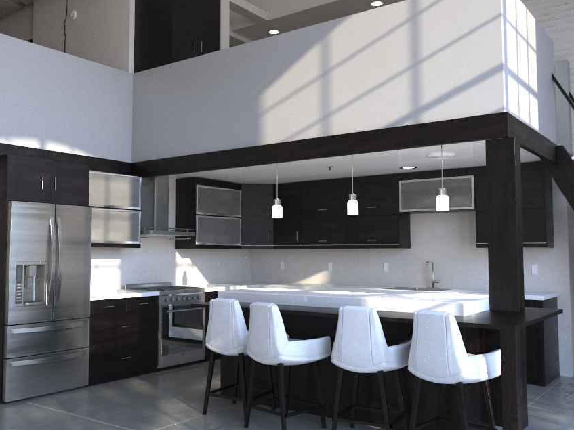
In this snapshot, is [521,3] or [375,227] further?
[375,227]

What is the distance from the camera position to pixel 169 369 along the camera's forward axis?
674 centimetres

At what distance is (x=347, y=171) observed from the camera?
284 inches

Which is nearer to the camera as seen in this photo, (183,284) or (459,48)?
(459,48)

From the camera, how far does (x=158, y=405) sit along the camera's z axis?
5120 millimetres

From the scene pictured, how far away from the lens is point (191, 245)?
24.9ft

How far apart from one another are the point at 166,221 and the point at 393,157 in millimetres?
2845

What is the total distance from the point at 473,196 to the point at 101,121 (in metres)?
4.32

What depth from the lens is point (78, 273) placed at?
5.75 metres

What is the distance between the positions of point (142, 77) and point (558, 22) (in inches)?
194

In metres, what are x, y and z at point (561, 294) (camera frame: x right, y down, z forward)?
(2.95, 0.85, 6.56)

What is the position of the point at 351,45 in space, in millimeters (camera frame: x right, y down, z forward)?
(589, -1560, 5527)

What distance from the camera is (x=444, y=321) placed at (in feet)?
12.3

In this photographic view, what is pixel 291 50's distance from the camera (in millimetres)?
5919

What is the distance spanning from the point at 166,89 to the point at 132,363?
10.1 ft

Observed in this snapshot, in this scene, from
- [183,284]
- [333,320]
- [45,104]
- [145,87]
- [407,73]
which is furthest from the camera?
[183,284]

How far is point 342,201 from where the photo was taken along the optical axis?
7789mm

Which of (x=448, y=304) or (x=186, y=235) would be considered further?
(x=186, y=235)

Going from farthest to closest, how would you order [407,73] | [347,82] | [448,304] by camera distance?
[347,82], [407,73], [448,304]

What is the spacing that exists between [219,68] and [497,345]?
12.8ft

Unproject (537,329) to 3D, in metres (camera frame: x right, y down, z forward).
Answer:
(2.49, 1.14, 6.06)

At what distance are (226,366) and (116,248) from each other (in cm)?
233

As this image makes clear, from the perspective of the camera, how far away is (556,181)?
241 inches
